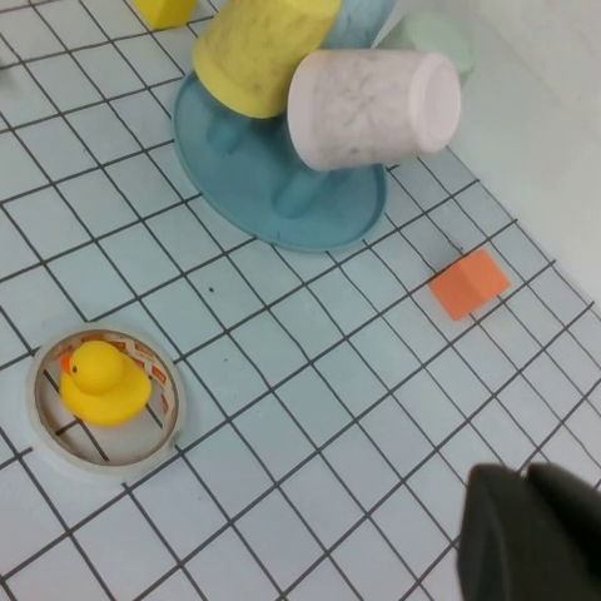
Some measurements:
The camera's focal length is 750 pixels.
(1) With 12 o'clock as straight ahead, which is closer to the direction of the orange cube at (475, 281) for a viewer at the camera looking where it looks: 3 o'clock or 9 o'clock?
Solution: 3 o'clock
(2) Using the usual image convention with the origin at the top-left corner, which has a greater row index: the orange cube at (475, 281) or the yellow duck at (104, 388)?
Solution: the yellow duck
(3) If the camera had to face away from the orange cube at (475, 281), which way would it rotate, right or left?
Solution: left
